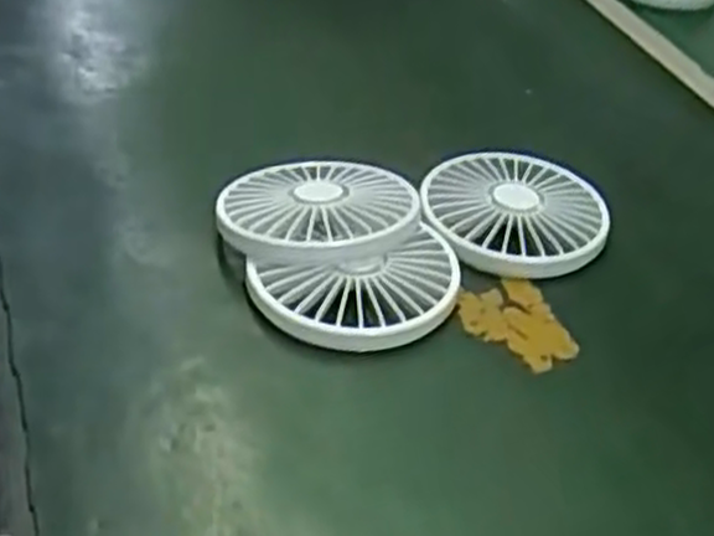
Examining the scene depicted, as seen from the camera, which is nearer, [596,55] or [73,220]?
[73,220]

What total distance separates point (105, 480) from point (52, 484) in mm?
18

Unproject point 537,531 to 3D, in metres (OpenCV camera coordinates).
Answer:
(0.059, 0.087, 0.319)

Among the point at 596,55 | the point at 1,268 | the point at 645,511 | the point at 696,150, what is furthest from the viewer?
the point at 596,55

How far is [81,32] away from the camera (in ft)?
1.937

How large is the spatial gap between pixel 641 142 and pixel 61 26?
344 mm

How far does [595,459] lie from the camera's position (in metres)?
0.348

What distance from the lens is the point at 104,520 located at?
31.3cm

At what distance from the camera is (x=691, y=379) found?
15.28 inches

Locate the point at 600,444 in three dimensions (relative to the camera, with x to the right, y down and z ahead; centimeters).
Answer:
(8.9, 6.5, 35.4)

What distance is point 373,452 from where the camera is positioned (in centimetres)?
34.3

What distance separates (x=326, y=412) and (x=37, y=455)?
10.1 centimetres

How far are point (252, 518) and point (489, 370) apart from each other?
0.116 metres

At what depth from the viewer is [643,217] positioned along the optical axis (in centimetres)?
47.6

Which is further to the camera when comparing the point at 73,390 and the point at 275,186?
the point at 275,186

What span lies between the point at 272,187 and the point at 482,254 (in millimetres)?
99

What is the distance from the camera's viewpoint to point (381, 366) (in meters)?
0.385

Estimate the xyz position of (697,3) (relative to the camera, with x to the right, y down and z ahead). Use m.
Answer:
(0.261, -0.203, 0.741)

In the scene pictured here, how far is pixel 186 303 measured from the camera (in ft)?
1.327

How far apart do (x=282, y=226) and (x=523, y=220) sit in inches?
4.42

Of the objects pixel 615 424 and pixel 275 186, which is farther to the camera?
pixel 275 186

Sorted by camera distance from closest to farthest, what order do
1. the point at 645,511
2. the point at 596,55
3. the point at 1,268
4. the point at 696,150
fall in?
the point at 645,511, the point at 1,268, the point at 696,150, the point at 596,55

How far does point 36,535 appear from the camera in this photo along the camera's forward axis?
310mm
